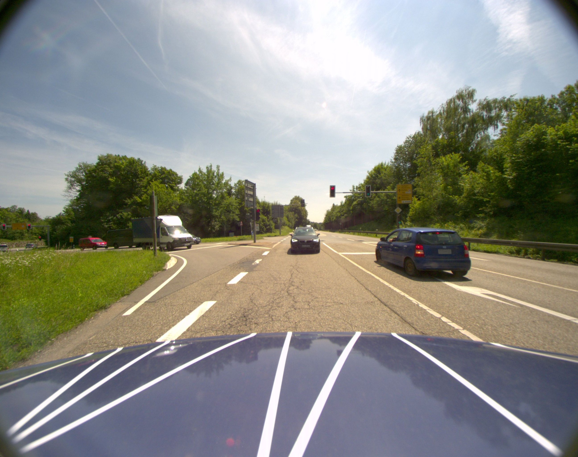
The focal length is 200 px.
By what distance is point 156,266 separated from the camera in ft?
28.2

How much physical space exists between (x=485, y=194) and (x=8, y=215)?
140639mm

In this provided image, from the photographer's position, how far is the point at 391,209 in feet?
104

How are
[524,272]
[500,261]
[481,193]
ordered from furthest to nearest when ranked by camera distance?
[481,193] > [500,261] > [524,272]

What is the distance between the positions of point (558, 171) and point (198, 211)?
45.8m

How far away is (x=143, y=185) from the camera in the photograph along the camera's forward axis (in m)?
53.2

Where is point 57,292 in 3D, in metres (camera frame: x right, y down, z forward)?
(-7.02, 1.85, 6.12)

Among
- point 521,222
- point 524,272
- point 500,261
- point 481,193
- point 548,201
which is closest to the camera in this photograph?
point 524,272

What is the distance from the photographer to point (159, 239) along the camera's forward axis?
18119mm

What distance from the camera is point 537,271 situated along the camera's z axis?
718 centimetres

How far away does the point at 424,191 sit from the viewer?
24.3 meters

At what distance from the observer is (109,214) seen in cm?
4858

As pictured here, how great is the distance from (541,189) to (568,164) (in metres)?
1.56

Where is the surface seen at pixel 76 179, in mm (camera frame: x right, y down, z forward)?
(-66980, -15869, 63583)

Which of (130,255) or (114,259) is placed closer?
(114,259)

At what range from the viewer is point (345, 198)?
56.9 meters

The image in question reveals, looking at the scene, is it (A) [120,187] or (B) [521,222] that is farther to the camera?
(A) [120,187]

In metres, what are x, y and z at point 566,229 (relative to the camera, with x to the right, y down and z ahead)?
(13.30, -0.09, 9.76)

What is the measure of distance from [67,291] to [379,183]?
154 ft

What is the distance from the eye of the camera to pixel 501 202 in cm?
1488

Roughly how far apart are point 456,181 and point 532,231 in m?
10.5

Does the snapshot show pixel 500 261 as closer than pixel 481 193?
Yes

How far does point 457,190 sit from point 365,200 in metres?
25.1
